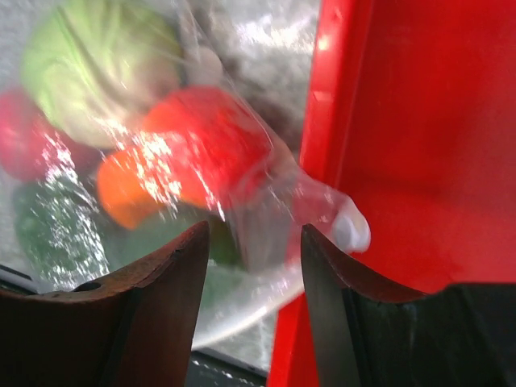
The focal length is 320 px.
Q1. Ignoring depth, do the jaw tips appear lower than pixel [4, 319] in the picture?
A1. no

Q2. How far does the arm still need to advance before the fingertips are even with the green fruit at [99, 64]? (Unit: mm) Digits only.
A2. 84

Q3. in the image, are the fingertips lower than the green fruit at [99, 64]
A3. yes

